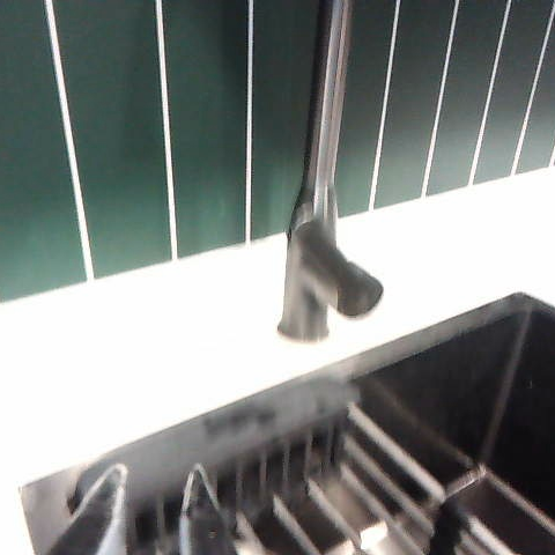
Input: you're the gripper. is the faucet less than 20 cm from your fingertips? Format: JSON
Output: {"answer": false}
